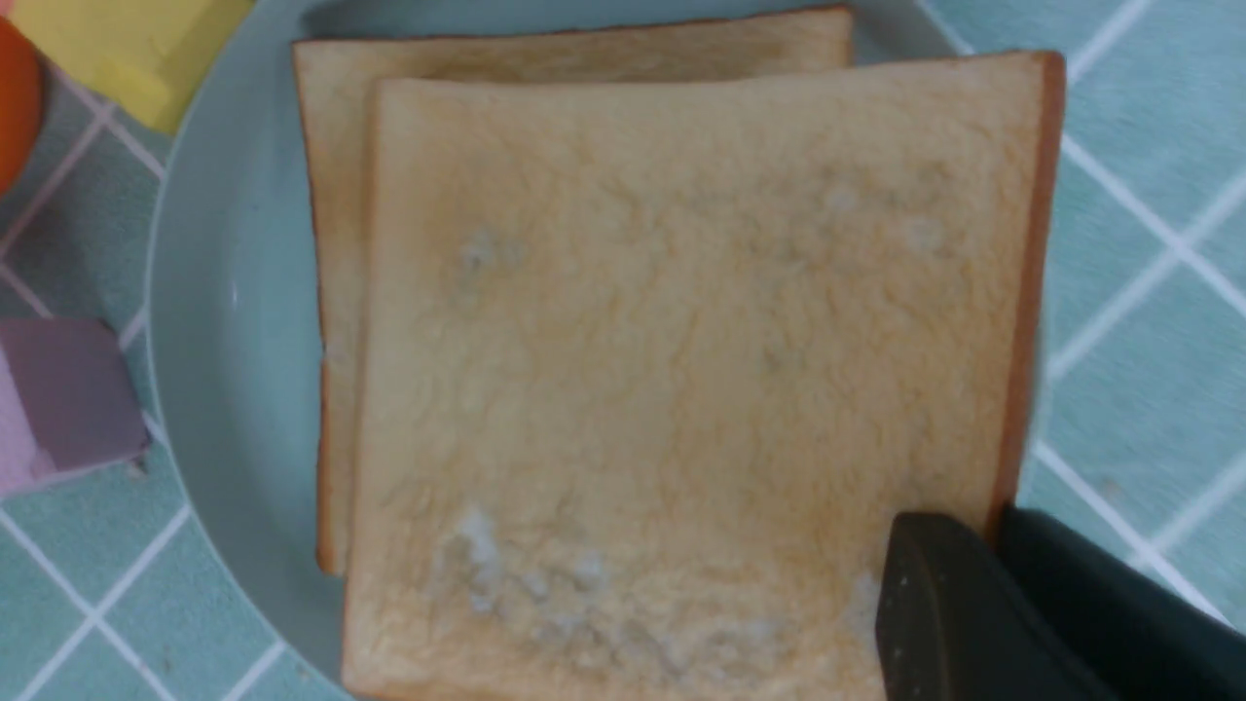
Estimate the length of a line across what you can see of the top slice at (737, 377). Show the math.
True span ≈ 9.7 cm
Edges: (362, 377), (1031, 377)
Apparent span = 1031 - 362 = 669 px
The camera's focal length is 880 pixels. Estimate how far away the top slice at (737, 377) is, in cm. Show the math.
Depth = focal length × true span / apparent span = 880 × 9.7 / 669 = 12.8 cm
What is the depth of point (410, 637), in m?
0.134
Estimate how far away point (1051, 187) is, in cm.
11.8
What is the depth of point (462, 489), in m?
0.134
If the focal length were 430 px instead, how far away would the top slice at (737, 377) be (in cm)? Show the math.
Depth = focal length × true span / apparent span = 430 × 9.7 / 669 = 6.2 cm
